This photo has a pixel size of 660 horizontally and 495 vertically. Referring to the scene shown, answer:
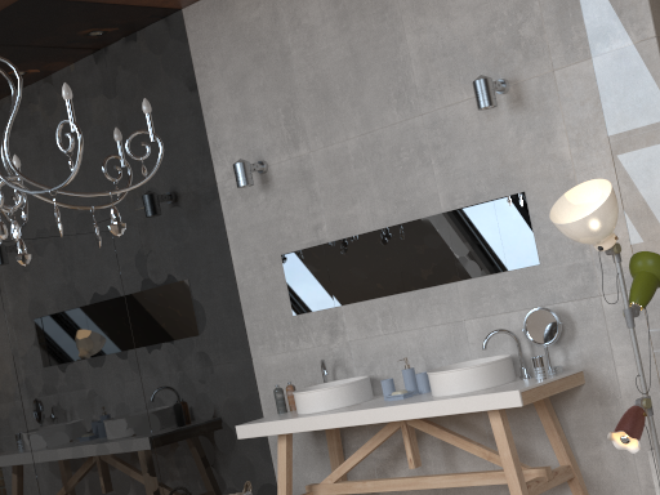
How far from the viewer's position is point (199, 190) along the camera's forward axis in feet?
23.8

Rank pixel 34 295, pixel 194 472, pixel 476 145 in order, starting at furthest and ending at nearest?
1. pixel 194 472
2. pixel 34 295
3. pixel 476 145

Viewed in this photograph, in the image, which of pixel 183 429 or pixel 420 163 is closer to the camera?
pixel 420 163

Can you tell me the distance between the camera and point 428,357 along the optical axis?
6.28 meters

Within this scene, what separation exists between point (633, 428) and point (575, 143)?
1.81 metres

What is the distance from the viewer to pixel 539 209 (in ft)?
18.6

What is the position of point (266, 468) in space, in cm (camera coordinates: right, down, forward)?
(-39, 138, 721)

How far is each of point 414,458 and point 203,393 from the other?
1.53 meters

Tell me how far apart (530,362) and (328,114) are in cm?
190

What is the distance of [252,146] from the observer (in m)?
7.09

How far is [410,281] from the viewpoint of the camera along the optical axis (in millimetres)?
6309

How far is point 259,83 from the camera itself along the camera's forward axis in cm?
699

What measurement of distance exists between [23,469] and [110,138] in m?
1.96

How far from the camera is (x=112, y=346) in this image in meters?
6.60

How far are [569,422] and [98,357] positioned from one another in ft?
8.65

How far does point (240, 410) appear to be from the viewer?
7155 mm

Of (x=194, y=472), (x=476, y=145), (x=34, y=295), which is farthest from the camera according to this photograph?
(x=194, y=472)

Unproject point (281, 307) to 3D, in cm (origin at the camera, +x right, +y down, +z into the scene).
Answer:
(-29, 37, 705)

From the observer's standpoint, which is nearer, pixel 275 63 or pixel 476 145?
pixel 476 145

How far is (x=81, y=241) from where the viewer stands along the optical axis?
6592 millimetres

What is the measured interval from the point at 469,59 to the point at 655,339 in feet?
6.46

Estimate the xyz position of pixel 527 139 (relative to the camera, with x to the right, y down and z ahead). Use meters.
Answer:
(0.99, -0.54, 5.69)

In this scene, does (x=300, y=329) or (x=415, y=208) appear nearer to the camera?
(x=415, y=208)
